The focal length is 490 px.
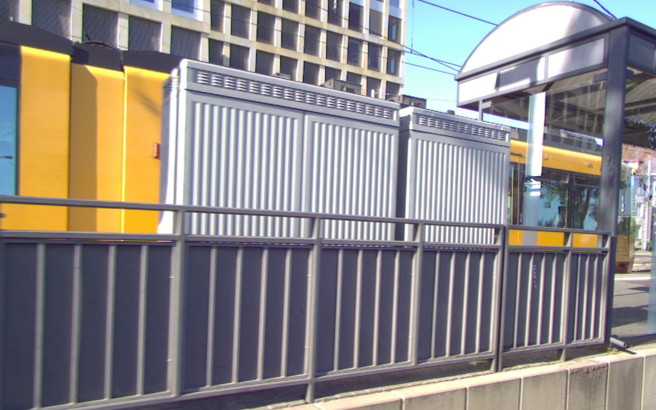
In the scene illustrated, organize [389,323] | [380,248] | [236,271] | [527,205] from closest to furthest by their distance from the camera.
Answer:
[236,271] → [389,323] → [380,248] → [527,205]

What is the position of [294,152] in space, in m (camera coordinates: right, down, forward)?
(-0.19, -0.29, 2.83)

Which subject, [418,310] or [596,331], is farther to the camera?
[596,331]

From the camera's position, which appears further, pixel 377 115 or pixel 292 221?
pixel 377 115

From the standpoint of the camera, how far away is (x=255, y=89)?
8.91 feet

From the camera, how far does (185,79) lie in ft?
8.29

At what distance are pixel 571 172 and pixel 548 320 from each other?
8.98 m

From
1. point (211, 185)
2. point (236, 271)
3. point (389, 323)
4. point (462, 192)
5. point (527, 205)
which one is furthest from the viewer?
point (527, 205)

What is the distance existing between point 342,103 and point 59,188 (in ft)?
15.0

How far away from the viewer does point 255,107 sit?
2709mm

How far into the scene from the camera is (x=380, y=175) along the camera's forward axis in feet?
10.3

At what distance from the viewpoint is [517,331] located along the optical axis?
11.0 ft

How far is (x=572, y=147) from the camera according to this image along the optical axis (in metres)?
11.6

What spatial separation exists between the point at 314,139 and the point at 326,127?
0.11 metres

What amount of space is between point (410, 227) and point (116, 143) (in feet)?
15.2

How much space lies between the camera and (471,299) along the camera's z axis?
3.18 meters

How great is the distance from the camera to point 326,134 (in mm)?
2918

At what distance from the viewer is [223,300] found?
2.32 m

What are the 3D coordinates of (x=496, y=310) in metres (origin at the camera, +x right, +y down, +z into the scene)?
(1.14, 0.68, 3.29)

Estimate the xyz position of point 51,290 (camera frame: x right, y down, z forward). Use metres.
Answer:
(-1.11, 0.33, 1.93)

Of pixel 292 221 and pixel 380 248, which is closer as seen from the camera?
pixel 292 221

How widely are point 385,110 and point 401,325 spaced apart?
129 cm

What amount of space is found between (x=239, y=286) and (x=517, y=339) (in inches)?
82.3
